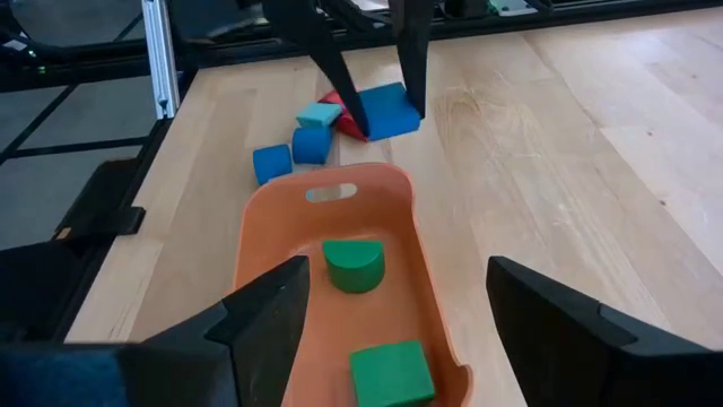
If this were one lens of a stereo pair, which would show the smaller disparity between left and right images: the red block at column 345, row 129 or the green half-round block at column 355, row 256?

the red block

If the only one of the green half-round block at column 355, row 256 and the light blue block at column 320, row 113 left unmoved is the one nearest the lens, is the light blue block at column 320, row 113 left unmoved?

no

